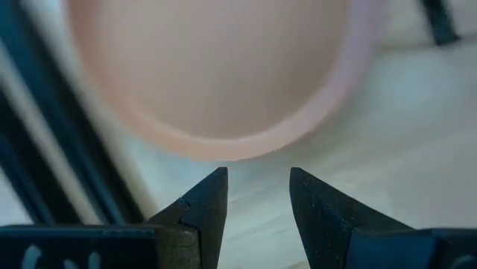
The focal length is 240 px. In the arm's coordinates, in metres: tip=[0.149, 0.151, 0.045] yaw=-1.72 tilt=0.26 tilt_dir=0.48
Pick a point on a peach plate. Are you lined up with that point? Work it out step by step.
Peach plate: pixel (216, 75)
Where the gripper would land: (268, 154)
Offset right in the image ≈ -0.034 m
Offset up in the image ≈ 0.053 m
Image right, in the arm's axes = (cos(yaw), sin(yaw)) = (cos(-1.72), sin(-1.72)) = (-0.149, -0.989)
Image up, in the arm's axes = (-sin(yaw), cos(yaw)) = (0.989, -0.149)
Move = offset right × image right + offset up × image up = -0.034 × (-0.149, -0.989) + 0.053 × (0.989, -0.149) = (0.057, 0.026) m
Goal = tip + move = (0.149, 0.151) + (0.057, 0.026) = (0.206, 0.177) m
Length of the move = √(0.057² + 0.026²) = 0.063 m
Lined up (within 0.02 m)? 0.063 ≥ 0.02, so no
